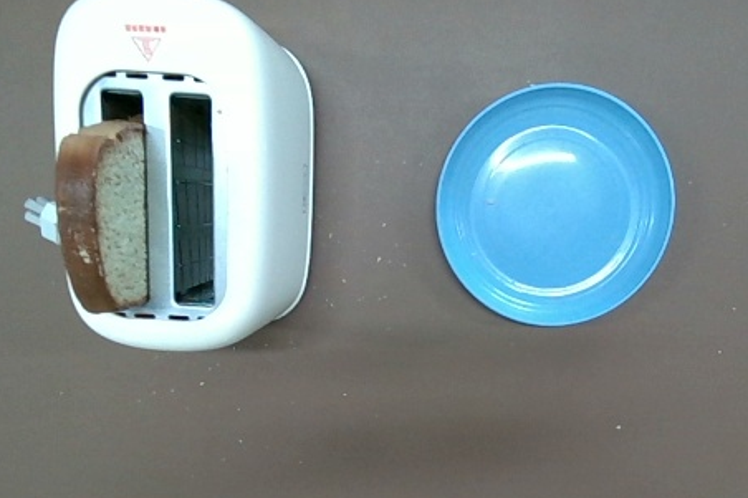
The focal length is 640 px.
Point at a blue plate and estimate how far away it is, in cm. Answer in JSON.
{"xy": [556, 204], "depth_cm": 54.6}
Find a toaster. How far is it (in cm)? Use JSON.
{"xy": [267, 171], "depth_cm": 40.4}
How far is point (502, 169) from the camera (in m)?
0.538
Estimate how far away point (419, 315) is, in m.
0.573
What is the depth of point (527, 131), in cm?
53.0
